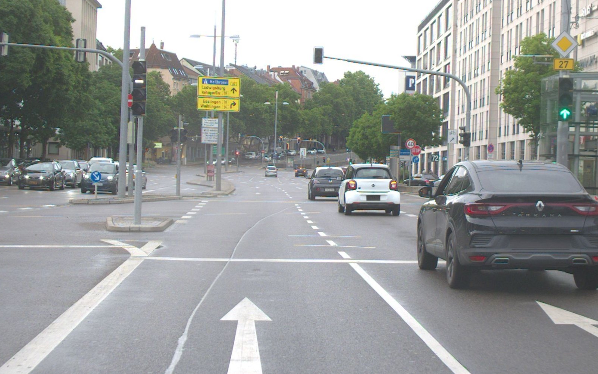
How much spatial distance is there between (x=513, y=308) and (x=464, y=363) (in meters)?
3.56

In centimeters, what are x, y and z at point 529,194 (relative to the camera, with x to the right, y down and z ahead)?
(261, 9, 1451)

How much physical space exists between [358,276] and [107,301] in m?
4.19

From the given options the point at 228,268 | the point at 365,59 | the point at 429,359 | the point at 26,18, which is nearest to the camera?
the point at 429,359

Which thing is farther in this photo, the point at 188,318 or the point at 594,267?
the point at 594,267

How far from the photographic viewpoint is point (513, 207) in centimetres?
1426

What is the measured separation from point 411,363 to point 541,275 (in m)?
5.72

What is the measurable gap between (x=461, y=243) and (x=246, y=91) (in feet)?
201

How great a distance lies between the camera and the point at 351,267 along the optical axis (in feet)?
61.2

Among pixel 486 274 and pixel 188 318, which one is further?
pixel 486 274

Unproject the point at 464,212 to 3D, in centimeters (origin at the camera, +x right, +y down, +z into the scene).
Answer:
(203, 32, 1577)

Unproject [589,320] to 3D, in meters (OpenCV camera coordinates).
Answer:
(2.92, 1.32, 12.88)

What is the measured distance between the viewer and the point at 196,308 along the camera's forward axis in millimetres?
13262

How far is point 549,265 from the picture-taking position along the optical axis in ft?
46.5

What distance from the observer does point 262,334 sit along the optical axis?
451 inches

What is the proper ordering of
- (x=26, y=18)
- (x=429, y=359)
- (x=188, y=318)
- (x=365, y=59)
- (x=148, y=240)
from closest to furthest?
(x=429, y=359), (x=188, y=318), (x=148, y=240), (x=365, y=59), (x=26, y=18)

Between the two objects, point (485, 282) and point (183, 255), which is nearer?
point (485, 282)

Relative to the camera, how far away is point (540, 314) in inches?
544

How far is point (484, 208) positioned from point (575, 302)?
1.46 m

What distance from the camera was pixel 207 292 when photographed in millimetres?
15088

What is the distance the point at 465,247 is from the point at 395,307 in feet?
6.32

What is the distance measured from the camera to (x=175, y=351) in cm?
1062

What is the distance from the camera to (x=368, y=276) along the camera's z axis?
17224 mm
